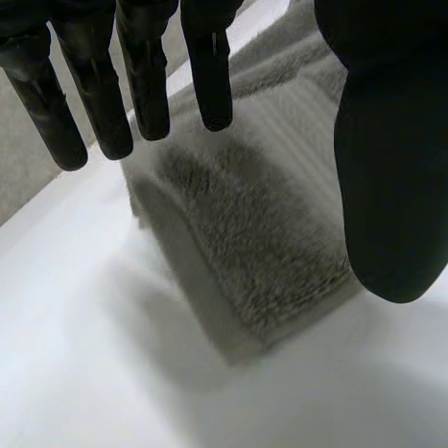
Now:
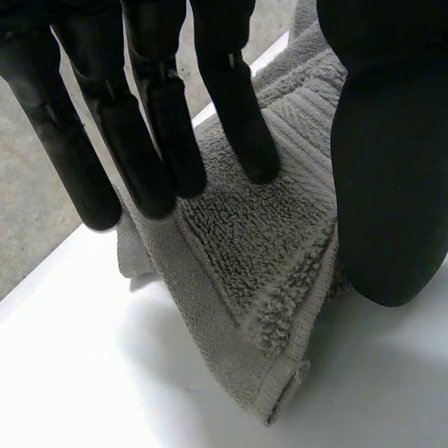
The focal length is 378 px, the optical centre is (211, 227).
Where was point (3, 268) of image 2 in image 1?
[9, 190]
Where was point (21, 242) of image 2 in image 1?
[25, 167]
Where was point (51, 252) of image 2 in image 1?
[53, 179]
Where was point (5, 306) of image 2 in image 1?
[12, 225]
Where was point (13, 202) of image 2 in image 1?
[18, 129]
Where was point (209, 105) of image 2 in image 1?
hidden
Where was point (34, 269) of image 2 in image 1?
[37, 193]
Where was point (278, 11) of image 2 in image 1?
out of view
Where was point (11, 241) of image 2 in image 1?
[15, 165]
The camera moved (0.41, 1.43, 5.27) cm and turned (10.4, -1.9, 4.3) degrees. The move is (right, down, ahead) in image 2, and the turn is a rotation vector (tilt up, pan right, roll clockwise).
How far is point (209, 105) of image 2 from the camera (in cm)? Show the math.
Match in image 1: hidden, so can't triangulate
Depth ≈ 71.2 cm
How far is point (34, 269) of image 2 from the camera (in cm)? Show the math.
Match in image 1: (37, 193)
Lens distortion: small
Corrected for the turn = (37, 193) rotated by (-10.4, 1.9, -4.3) degrees = (52, 274)
Shift in x = 52 - 34 = 18 px
Pixels from centre = 52 - 211 = -159 px
Depth = (focal length * move right - pixels from centre * move ahead) / shift = (378 * 0.41 - (-159) * 5.27) / 18 = (154.98 - (-837.93)) / 18 = 992.91 / 18 = 55.2 cm
